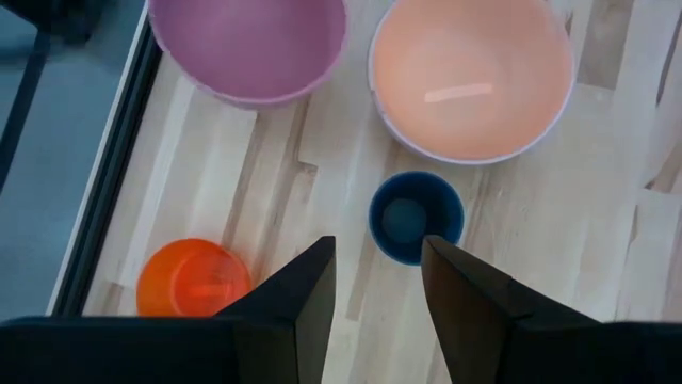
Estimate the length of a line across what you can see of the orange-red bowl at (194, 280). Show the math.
Actual span ≈ 11.7 cm
Edges: (140, 276), (251, 278)
Apparent span = √((251 − 140)² + (278 − 276)²) = 111 px
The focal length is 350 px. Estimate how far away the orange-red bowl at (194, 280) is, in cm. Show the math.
Distance = focal length × actual span ÷ apparent span = 350 × 11.7 ÷ 111 = 36.9 cm
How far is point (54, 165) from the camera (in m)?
1.305
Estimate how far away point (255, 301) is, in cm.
6.5
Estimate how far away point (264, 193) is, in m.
0.404
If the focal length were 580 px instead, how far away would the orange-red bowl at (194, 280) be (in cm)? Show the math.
Distance = focal length × actual span ÷ apparent span = 580 × 11.7 ÷ 111 = 61.1 cm
